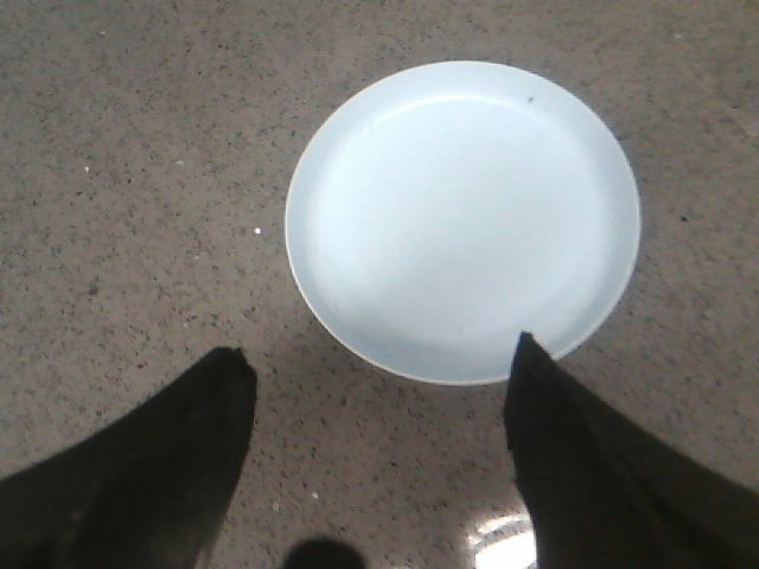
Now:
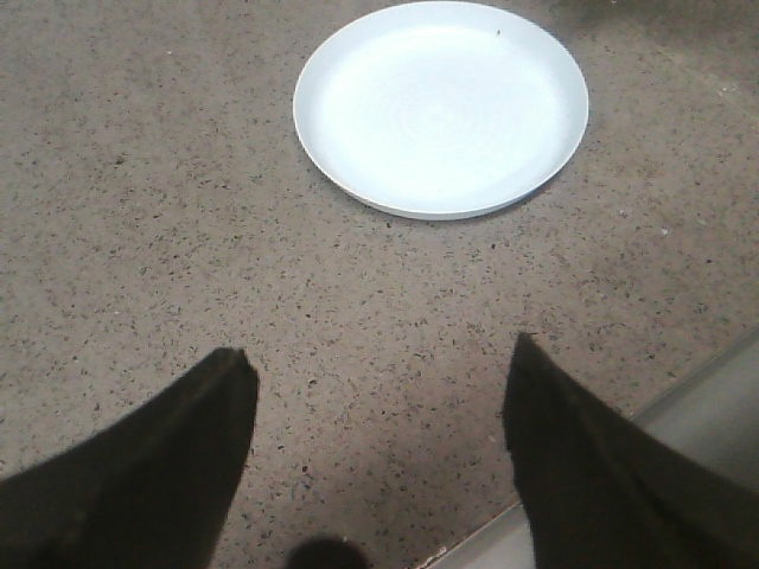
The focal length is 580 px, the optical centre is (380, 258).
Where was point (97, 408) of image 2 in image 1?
out of view
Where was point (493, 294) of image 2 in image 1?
hidden
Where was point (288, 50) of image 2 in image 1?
[275, 123]
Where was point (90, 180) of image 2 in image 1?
[64, 319]
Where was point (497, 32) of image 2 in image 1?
[530, 99]
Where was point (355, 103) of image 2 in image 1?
[358, 207]
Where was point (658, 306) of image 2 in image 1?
hidden
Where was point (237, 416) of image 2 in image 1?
on the gripper
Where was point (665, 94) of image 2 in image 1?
[735, 185]
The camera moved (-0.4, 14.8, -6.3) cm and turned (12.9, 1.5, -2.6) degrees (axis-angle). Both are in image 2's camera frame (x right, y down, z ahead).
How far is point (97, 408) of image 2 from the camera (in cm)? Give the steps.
Same point in image 1: out of view, so can't triangulate
Depth by eye: about 29.5 cm
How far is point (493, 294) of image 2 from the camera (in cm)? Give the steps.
Same point in image 1: hidden, so can't triangulate
Depth by eye: about 31.5 cm
